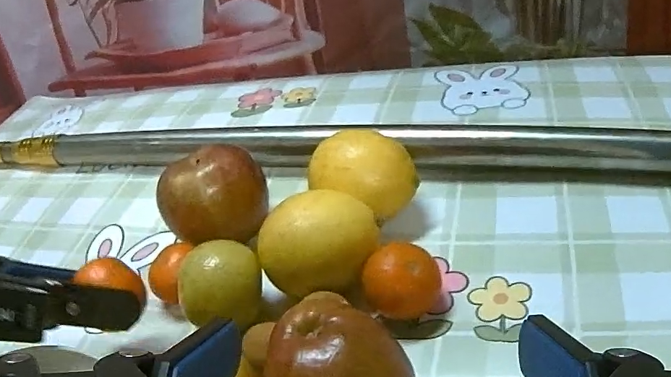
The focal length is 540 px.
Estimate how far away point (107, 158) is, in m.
0.418
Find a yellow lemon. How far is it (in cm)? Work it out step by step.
Location: (369, 166)
Opposite edges: (316, 147), (414, 193)
Apparent span = sqrt((414 - 316)**2 + (193 - 147)**2) = 108 px
Real span ~ 6.0 cm
Depth = focal length * real span / apparent span = 540 * 6.0 / 108 = 30.0 cm
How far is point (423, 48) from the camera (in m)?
0.682
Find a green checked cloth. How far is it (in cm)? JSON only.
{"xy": [663, 290], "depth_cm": 24.3}
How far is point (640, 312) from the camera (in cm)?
23.7
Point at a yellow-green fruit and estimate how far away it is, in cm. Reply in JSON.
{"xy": [221, 280], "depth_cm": 24.9}
